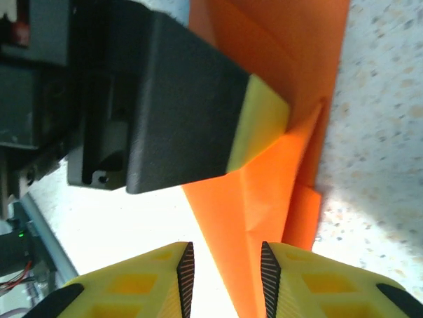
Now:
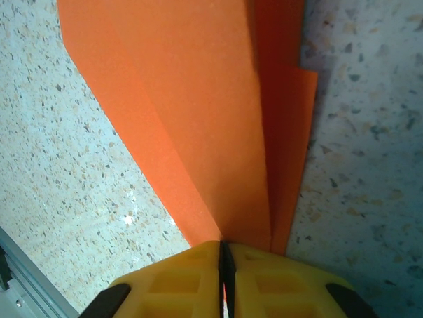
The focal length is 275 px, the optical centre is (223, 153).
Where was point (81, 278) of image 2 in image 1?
hidden
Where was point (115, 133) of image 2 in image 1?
[196, 218]
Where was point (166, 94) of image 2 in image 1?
[239, 212]
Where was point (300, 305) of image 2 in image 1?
on the gripper
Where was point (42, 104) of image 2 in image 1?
hidden
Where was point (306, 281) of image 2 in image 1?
on the gripper
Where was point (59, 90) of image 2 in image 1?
hidden
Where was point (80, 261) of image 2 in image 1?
hidden
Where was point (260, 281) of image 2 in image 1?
on the gripper
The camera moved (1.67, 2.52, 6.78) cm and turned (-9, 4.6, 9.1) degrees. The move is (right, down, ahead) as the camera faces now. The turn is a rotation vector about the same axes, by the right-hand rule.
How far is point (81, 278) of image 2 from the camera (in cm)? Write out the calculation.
Same point in image 1: hidden, so can't triangulate
Estimated depth ≈ 19.0 cm
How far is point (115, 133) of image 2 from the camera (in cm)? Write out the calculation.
Same point in image 1: (196, 218)
Lens distortion: small
Without the rotation = (196, 218) rotated by (9, -4.6, -9.1) degrees = (182, 179)
Parallax in x = 182 - 115 = 67 px
Pixels from centre = 182 - 223 = -41 px
Depth = (focal length · move right - pixels from centre · move ahead) / parallax = (275 · 1.67 - (-41) · 6.78) / 67 = (459.25 - (-277.98)) / 67 = 737.23 / 67 = 11.0 cm
